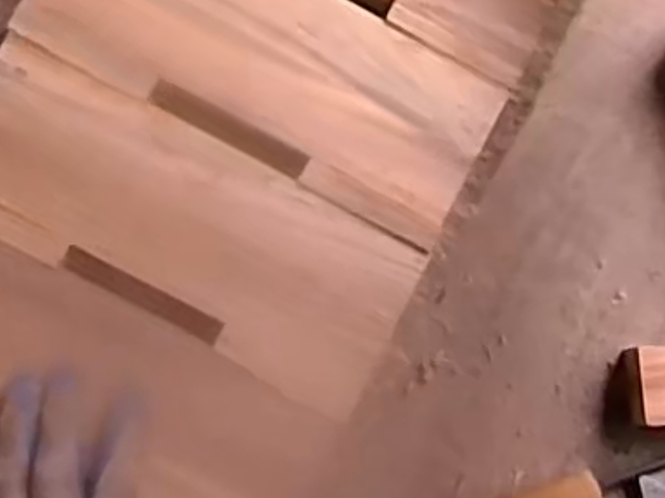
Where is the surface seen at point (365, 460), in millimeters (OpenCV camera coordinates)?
(22, 134, 623)

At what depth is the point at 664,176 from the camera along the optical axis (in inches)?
24.82

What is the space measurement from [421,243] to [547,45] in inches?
5.91

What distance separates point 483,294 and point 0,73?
1.018 feet

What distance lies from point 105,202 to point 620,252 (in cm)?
32.7

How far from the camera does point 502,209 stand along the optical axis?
622mm

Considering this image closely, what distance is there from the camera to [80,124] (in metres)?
0.524

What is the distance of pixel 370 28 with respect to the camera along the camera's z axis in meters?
0.527

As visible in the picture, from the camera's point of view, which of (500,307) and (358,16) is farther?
(500,307)

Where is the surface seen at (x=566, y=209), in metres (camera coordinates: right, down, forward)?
(0.153, -0.026, 0.629)

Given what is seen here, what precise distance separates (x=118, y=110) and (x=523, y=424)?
1.037ft

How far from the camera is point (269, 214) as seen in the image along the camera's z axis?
527mm

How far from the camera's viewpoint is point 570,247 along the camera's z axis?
2.060 feet

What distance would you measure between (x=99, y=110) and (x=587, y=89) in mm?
310

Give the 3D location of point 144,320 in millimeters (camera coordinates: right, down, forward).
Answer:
(-99, 37, 527)

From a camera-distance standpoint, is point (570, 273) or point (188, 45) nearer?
point (188, 45)

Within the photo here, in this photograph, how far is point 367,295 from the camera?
1.749ft

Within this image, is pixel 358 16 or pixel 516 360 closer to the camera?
pixel 358 16

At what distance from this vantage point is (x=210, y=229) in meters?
0.526

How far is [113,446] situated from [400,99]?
0.234m

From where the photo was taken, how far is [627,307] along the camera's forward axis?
0.629 meters
